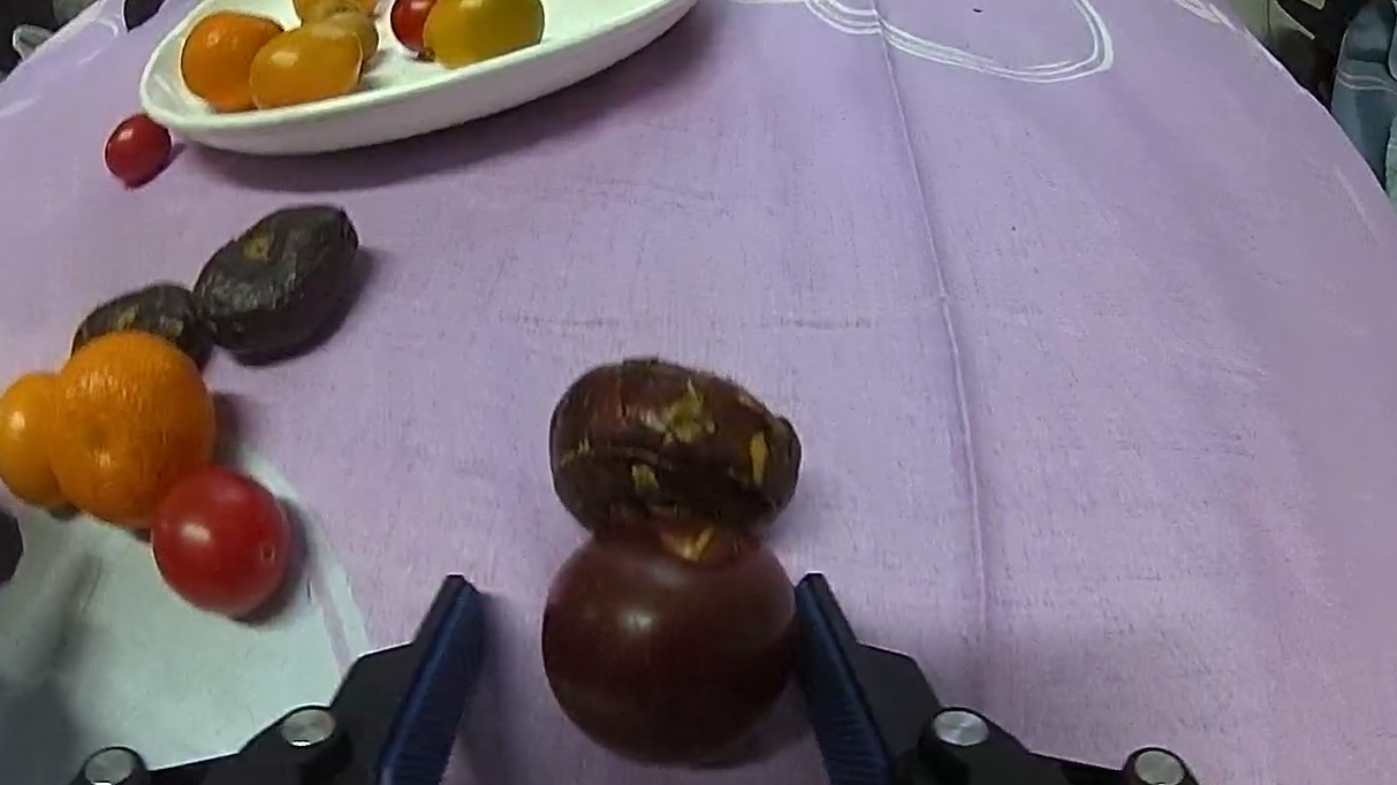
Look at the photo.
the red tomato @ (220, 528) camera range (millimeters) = 115
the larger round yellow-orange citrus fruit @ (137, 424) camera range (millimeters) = 121
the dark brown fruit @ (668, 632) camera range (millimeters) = 91
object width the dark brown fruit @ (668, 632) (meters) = 0.037
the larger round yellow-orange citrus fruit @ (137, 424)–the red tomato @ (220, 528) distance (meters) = 0.033
